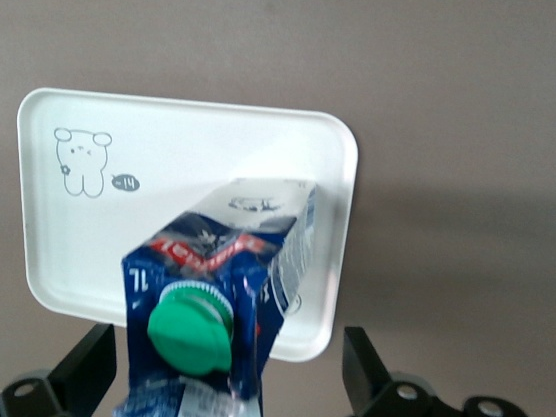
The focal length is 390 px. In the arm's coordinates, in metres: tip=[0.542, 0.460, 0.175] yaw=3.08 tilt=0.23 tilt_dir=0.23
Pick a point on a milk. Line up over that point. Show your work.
Milk: at (226, 274)
Spot straight below the gripper: (233, 336)
Error right in the picture ~ 0.000 m
Error up in the picture ~ 0.031 m
Picture right, in the arm's axes = (cos(yaw), sin(yaw)) = (cos(3.08), sin(3.08)) = (-0.998, 0.062)
Picture up, in the arm's axes = (-sin(yaw), cos(yaw)) = (-0.062, -0.998)
Move = error right * picture right + error up * picture up = 0.000 * (-0.998, 0.062) + 0.031 * (-0.062, -0.998) = (-0.002, -0.031) m
Target = tip + move = (0.542, 0.460) + (-0.002, -0.031) = (0.540, 0.429) m
Length of the move = sqrt((-0.002)**2 + (-0.031)**2) = 0.031 m
Lined up already (within 0.02 m)? 0.031 >= 0.02, so no
